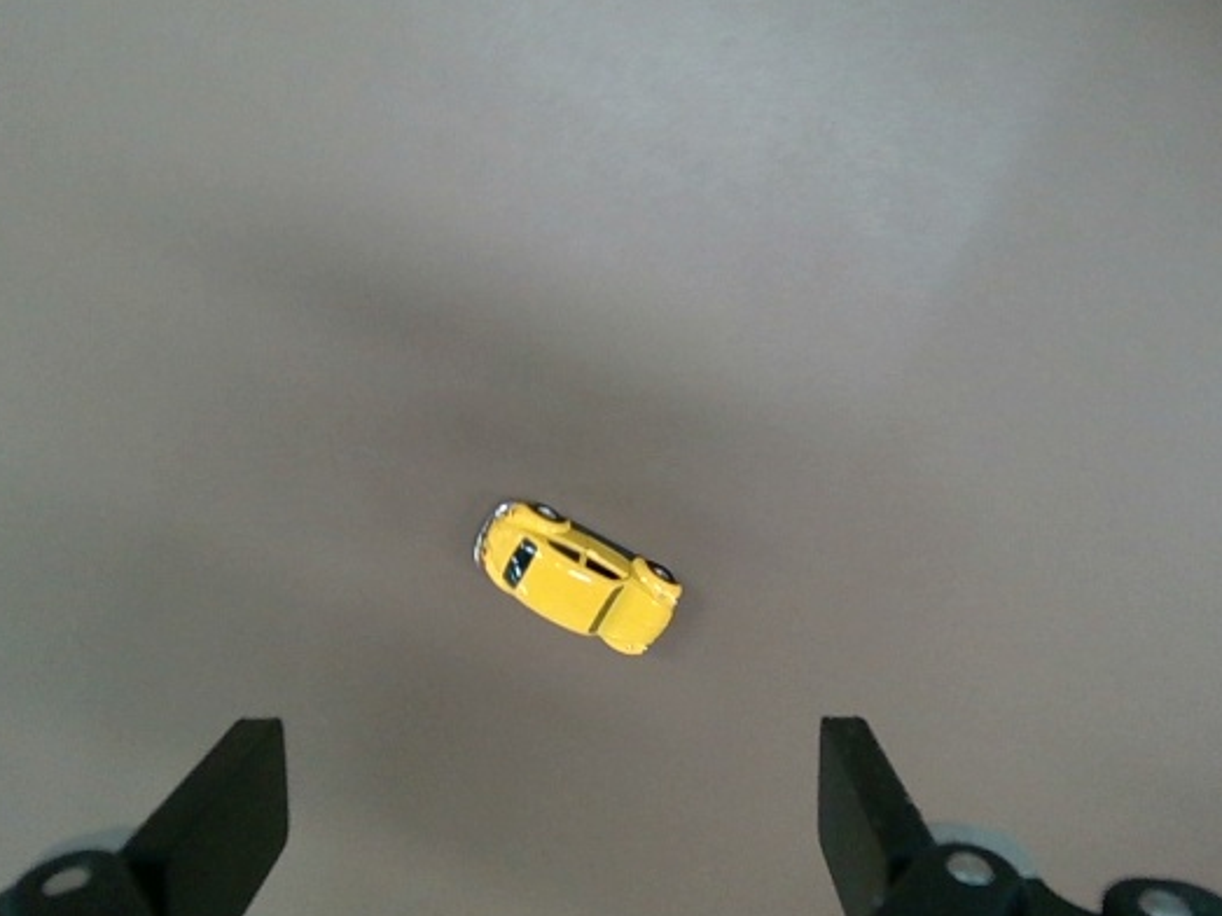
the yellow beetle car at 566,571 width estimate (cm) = 5.0
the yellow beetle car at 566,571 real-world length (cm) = 10.7
